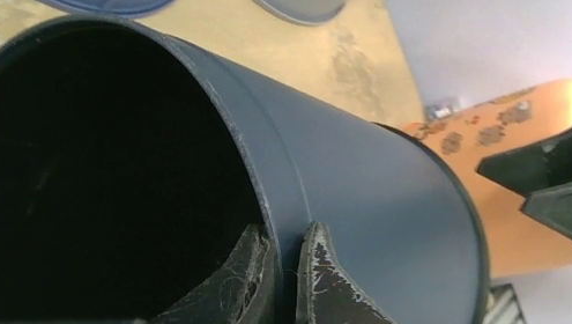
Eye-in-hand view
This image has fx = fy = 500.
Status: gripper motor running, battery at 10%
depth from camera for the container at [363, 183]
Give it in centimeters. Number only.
19.0

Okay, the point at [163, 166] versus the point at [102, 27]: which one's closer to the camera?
point at [102, 27]

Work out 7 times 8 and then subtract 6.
50

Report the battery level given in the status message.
The battery level is 10%.

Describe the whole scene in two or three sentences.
A large blue-grey cylinder with a dark, open end fills much of the view, with dark gripper jaws at its near rim. Behind it is a beige surface with round items at the top edge. On the right, an orange area with brownish patches sits behind another pair of dark jaws.

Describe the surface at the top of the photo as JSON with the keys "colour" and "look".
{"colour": "beige", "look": "flat, with faint marks"}

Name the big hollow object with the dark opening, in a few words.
A blue-grey cup or cylindrical container

